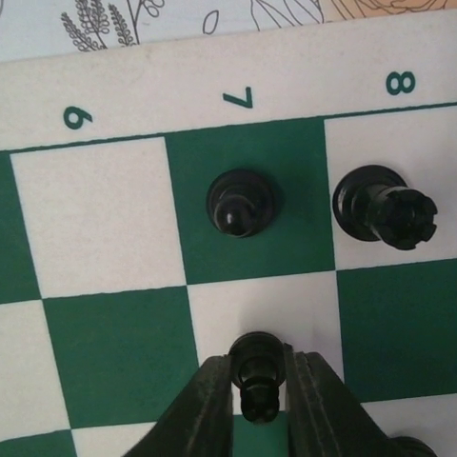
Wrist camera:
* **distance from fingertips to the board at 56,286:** 57 mm
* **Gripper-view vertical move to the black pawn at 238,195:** up
